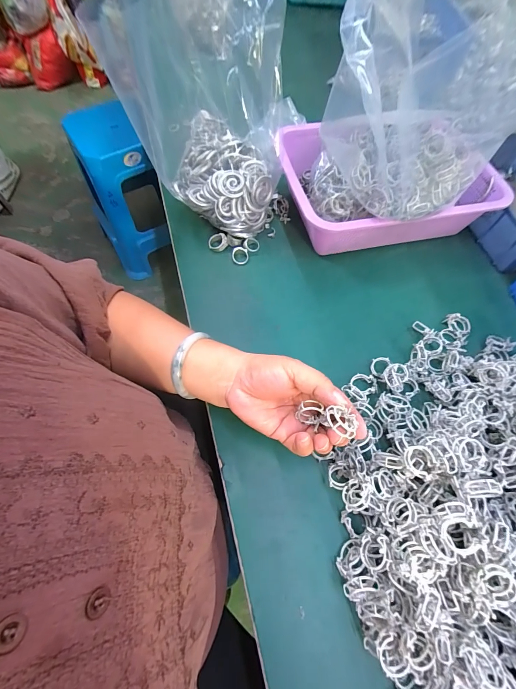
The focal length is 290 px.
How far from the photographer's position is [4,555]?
5.20 inches

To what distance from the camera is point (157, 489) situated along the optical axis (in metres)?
0.20

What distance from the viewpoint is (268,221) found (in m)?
0.47

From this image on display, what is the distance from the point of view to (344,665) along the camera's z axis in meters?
0.24

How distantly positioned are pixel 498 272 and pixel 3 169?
6.311 feet

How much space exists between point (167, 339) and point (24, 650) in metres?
0.22

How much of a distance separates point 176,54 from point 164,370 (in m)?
0.33

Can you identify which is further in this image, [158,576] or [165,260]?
[165,260]

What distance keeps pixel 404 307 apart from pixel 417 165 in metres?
0.17

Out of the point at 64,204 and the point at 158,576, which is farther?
the point at 64,204

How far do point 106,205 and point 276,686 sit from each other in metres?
1.26

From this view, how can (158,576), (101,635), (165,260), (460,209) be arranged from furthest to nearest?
(165,260), (460,209), (158,576), (101,635)

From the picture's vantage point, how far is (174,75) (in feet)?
1.14

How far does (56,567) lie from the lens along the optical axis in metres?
0.14

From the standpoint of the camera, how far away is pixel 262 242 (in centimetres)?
45.0

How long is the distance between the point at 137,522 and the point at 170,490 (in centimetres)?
3.1

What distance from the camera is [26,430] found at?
0.513 feet

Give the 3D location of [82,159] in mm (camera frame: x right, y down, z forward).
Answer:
(-569, -599, 992)

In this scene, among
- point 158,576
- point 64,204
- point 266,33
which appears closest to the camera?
point 158,576

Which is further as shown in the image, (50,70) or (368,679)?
(50,70)

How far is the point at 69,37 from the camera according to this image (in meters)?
1.59

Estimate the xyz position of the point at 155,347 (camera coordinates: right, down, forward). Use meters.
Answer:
(-0.100, 0.004, 0.293)

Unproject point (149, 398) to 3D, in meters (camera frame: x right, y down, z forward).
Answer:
(-0.089, 0.045, 0.244)
